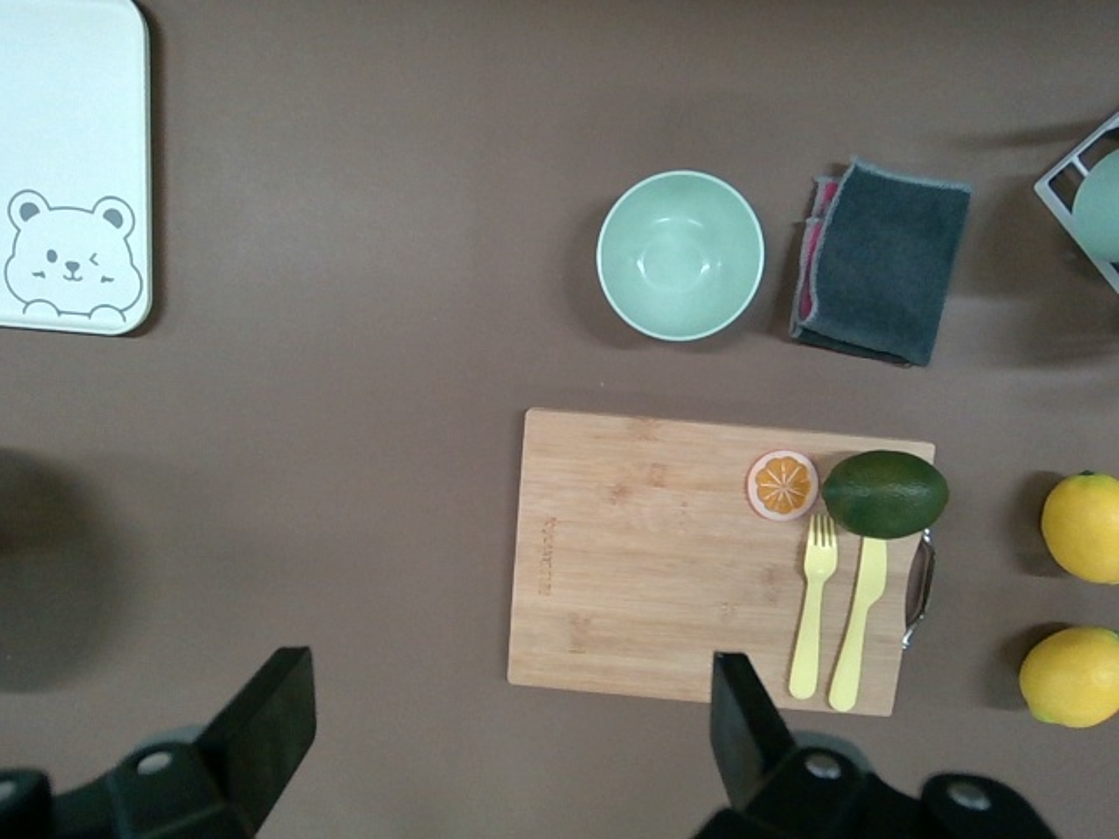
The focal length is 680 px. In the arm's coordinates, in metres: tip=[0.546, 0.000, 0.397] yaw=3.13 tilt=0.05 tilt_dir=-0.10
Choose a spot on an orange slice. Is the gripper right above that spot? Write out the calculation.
Orange slice: at (782, 481)
Going straight down, the gripper lands at: (569, 442)
Gap right in the picture ≈ 0.171 m
Gap up in the picture ≈ -0.034 m
Picture right, in the arm's axes = (cos(yaw), sin(yaw)) = (cos(3.13), sin(3.13)) = (-1.000, 0.012)
Picture up, in the arm's axes = (-sin(yaw), cos(yaw)) = (-0.012, -1.000)
Move = gap right × picture right + gap up × picture up = 0.171 × (-1.000, 0.012) + (-0.034) × (-0.012, -1.000) = (-0.171, 0.036) m
Goal = tip + move = (0.546, 0.000) + (-0.171, 0.036) = (0.375, 0.036) m
Distance to move = √((-0.171)² + 0.036²) = 0.175 m
Lined up (within 0.02 m)? 0.175 ≥ 0.02, so no
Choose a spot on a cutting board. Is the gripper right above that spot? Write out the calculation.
Cutting board: at (651, 568)
Going straight down, the gripper lands at: (569, 442)
Gap right in the picture ≈ 0.066 m
Gap up in the picture ≈ -0.108 m
Picture right, in the arm's axes = (cos(yaw), sin(yaw)) = (cos(3.13), sin(3.13)) = (-1.000, 0.012)
Picture up, in the arm's axes = (-sin(yaw), cos(yaw)) = (-0.012, -1.000)
Move = gap right × picture right + gap up × picture up = 0.066 × (-1.000, 0.012) + (-0.108) × (-0.012, -1.000) = (-0.065, 0.109) m
Goal = tip + move = (0.546, 0.000) + (-0.065, 0.109) = (0.481, 0.109) m
Distance to move = √((-0.065)² + 0.109²) = 0.127 m
Lined up (within 0.02 m)? 0.127 ≥ 0.02, so no
